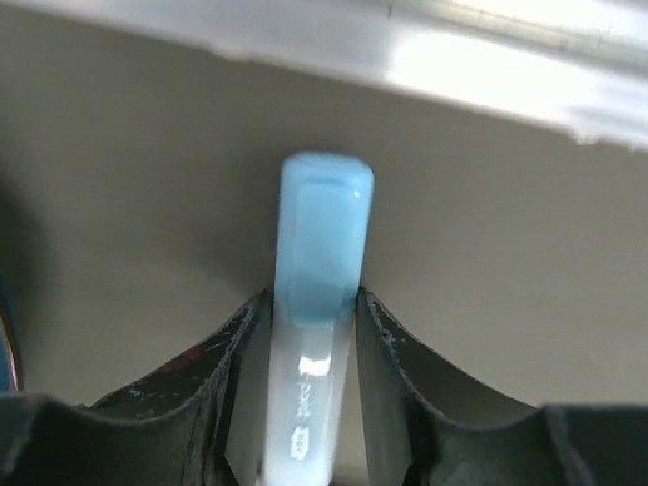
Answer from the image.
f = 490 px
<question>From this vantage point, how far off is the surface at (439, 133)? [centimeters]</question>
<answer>13.1 cm</answer>
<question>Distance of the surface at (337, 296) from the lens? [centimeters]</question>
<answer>13.7 cm</answer>
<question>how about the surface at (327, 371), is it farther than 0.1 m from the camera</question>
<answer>Yes</answer>
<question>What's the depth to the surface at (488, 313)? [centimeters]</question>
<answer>15.2 cm</answer>
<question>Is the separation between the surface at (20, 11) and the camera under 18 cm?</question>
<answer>Yes</answer>
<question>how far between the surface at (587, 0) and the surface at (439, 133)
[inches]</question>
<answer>1.9 in</answer>
